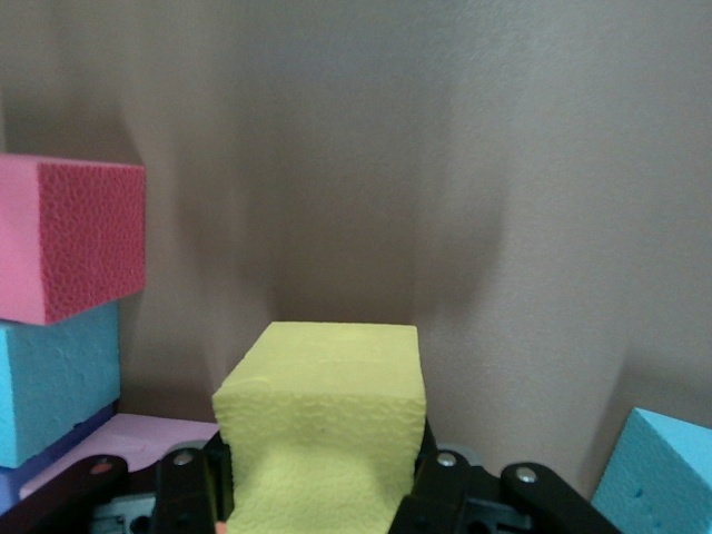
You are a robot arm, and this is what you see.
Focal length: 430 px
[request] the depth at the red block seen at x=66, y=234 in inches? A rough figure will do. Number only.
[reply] 6
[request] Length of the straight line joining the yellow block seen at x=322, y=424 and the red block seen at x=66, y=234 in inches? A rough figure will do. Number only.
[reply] 5
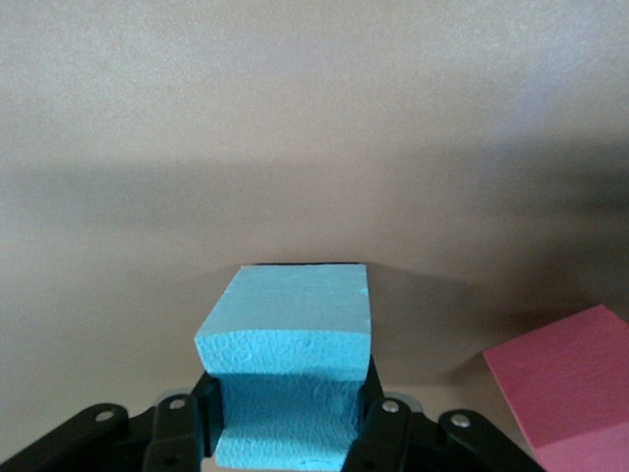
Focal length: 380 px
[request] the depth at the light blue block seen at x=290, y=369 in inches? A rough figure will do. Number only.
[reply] 5
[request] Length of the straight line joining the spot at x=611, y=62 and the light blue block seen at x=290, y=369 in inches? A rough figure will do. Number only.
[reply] 7
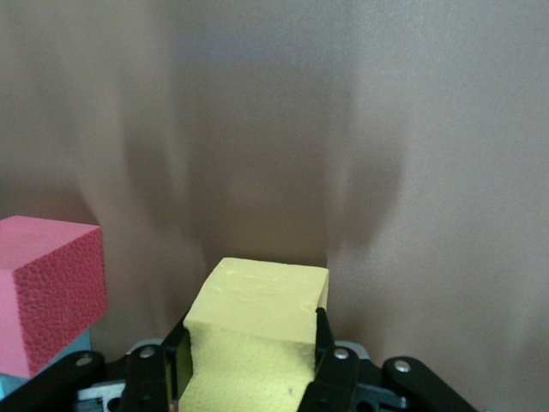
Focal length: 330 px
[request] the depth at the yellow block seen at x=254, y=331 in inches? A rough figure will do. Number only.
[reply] 5
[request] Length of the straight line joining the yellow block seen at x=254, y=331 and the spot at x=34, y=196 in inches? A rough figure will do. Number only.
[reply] 7
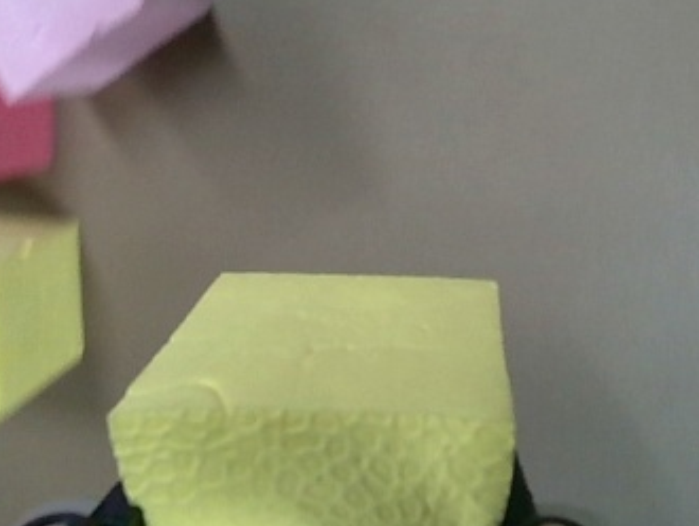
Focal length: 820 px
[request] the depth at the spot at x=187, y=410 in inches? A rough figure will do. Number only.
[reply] 5
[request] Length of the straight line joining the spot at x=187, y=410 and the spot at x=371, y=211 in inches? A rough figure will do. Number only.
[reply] 8
